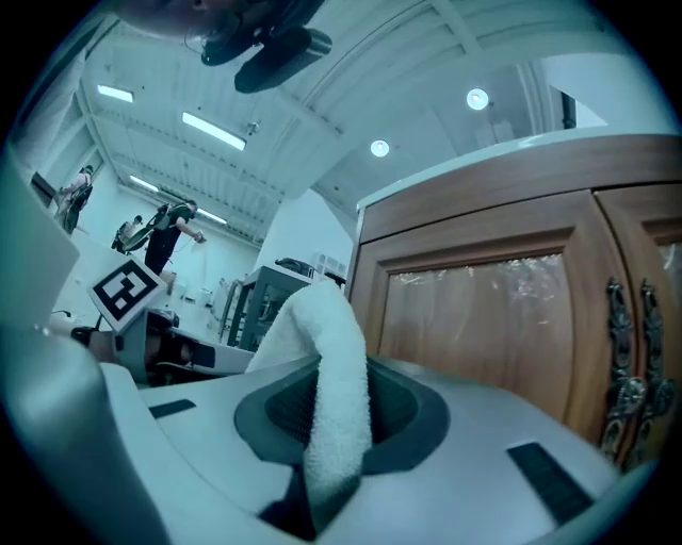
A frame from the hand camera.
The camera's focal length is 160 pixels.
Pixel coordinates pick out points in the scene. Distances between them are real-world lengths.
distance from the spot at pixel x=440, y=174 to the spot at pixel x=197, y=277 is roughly 6.6m
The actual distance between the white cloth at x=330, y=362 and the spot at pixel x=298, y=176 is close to 3.3m.
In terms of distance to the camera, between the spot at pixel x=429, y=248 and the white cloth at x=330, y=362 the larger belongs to the spot at pixel x=429, y=248.
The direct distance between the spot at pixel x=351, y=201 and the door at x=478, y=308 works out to 8.0m.
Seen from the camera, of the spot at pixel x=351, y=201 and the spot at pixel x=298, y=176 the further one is the spot at pixel x=351, y=201.
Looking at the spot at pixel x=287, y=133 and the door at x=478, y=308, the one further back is the spot at pixel x=287, y=133.
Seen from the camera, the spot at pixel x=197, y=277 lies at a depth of 4.3m.
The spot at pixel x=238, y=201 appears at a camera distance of 3.8m.
